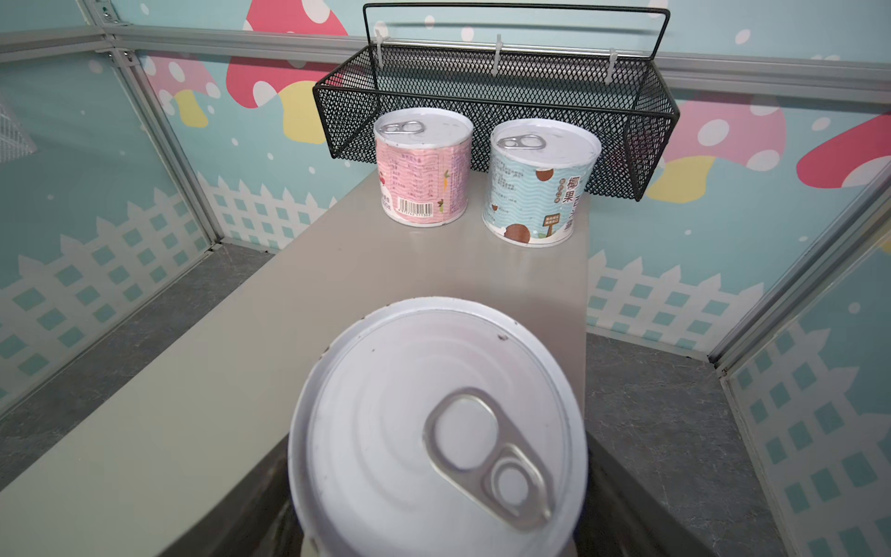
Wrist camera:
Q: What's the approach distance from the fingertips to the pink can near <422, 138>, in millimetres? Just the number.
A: 178
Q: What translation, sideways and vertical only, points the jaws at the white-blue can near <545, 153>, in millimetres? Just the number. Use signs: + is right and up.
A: 75, 57
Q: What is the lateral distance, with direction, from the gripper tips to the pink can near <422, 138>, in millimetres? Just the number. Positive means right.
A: -8
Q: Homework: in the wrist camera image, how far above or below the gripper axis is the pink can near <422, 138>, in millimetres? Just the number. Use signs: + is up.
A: 64
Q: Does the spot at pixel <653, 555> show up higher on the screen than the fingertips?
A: no
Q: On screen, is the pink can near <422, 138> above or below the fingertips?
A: above
